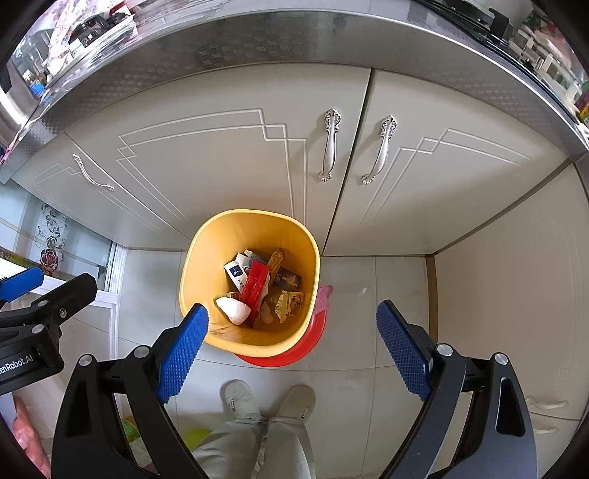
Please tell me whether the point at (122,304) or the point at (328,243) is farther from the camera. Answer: point at (122,304)
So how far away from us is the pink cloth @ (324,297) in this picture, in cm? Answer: 56.9
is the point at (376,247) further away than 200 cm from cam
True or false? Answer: False
